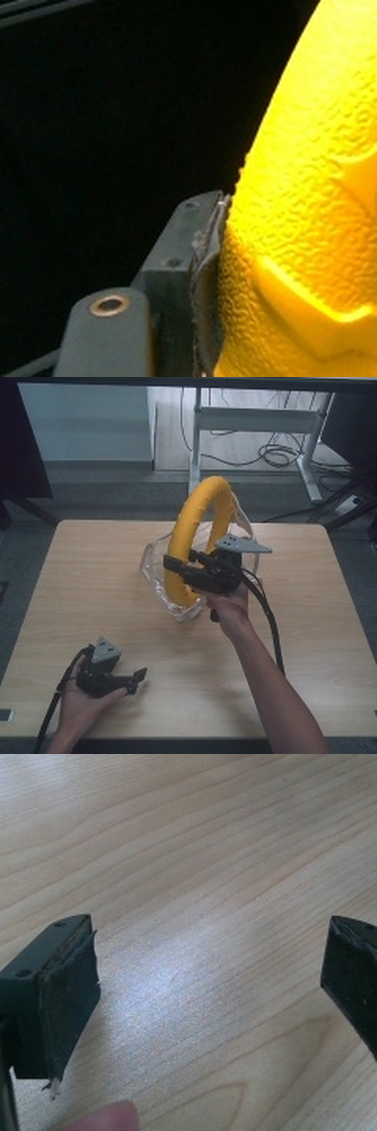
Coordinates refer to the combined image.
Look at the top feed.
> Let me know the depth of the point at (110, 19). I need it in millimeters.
About 1116 mm.
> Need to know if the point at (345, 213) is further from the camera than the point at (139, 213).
no
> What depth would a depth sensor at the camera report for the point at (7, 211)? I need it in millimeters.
The point at (7, 211) sits about 1148 mm away.
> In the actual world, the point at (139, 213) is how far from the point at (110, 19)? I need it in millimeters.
Best guess: 491 mm.
